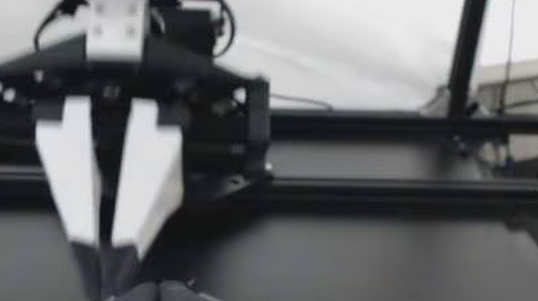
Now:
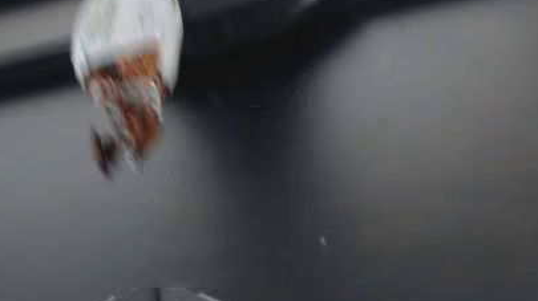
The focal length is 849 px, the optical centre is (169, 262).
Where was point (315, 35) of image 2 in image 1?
[228, 218]
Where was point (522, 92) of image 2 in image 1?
[373, 297]
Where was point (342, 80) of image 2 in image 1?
[242, 257]
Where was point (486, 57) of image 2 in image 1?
[352, 266]
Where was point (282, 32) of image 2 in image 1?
[203, 210]
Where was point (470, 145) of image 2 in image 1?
out of view
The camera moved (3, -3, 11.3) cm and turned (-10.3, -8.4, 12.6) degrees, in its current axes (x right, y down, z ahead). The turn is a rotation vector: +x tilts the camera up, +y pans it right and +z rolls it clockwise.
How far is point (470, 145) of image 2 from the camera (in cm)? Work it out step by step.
Same point in image 1: out of view, so can't triangulate
Estimated depth ≈ 46.0 cm
